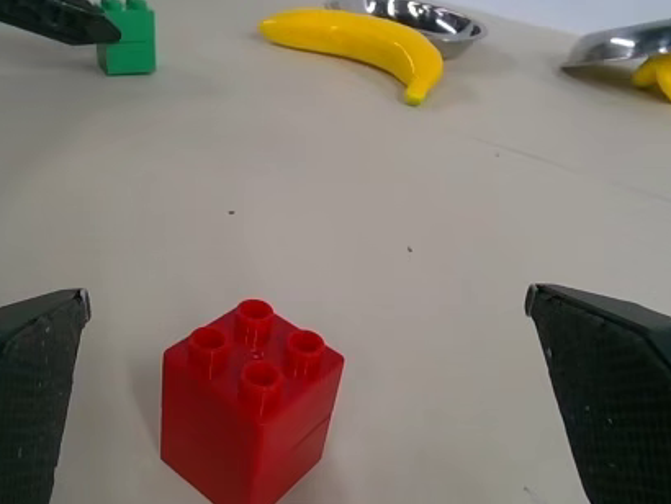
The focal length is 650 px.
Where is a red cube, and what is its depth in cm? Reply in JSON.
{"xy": [251, 383], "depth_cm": 13.7}
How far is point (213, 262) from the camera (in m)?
0.24
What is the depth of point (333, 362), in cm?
15.3
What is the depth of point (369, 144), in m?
0.36
